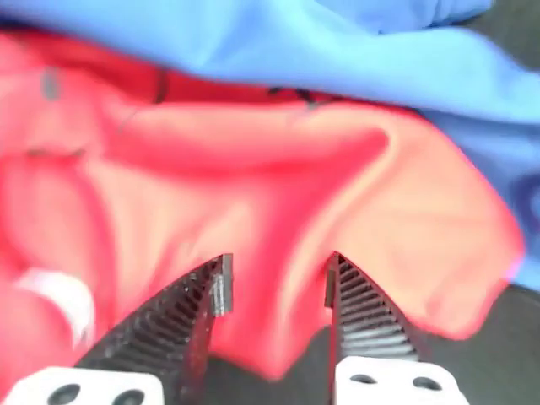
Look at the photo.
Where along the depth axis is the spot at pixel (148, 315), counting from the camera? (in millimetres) 93 mm
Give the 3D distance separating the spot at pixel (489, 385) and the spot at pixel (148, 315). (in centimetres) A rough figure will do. 15 cm
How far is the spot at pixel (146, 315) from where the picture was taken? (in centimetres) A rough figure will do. 9 cm
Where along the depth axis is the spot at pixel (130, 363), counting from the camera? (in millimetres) 79 mm
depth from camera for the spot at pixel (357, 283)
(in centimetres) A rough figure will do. 11 cm
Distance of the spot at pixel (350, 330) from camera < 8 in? yes
